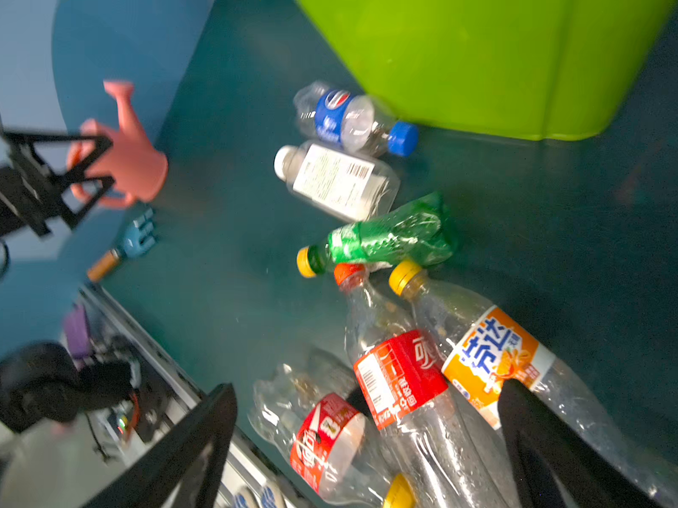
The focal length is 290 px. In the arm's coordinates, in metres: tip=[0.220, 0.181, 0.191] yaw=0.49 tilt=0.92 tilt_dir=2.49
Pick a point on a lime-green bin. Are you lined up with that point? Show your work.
Lime-green bin: at (527, 69)
Going straight down, the gripper lands at: (441, 367)
Error right in the image ≈ 0.084 m
Error up in the image ≈ 0.172 m
Image right, in the arm's axes = (cos(yaw), sin(yaw)) = (cos(0.49), sin(0.49)) = (0.882, 0.471)
Image up, in the arm's axes = (-sin(yaw), cos(yaw)) = (-0.471, 0.882)
Move = error right × image right + error up × image up = 0.084 × (0.882, 0.471) + 0.172 × (-0.471, 0.882) = (-0.007, 0.191) m
Goal = tip + move = (0.220, 0.181) + (-0.007, 0.191) = (0.213, 0.372) m
Distance to move = √((-0.007)² + 0.191²) = 0.191 m
Lined up (within 0.02 m)? 0.191 ≥ 0.02, so no
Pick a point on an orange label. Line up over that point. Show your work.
Orange label: at (498, 352)
Going straight down, the gripper lands at: (441, 367)
Error right in the image ≈ 0.039 m
Error up in the image ≈ 0.010 m
Image right, in the arm's axes = (cos(yaw), sin(yaw)) = (cos(0.49), sin(0.49)) = (0.882, 0.471)
Image up, in the arm's axes = (-sin(yaw), cos(yaw)) = (-0.471, 0.882)
Move = error right × image right + error up × image up = 0.039 × (0.882, 0.471) + 0.010 × (-0.471, 0.882) = (0.030, 0.027) m
Goal = tip + move = (0.220, 0.181) + (0.030, 0.027) = (0.250, 0.208) m
Distance to move = √(0.030² + 0.027²) = 0.040 m
Lined up already (within 0.02 m)? 0.040 ≥ 0.02, so no
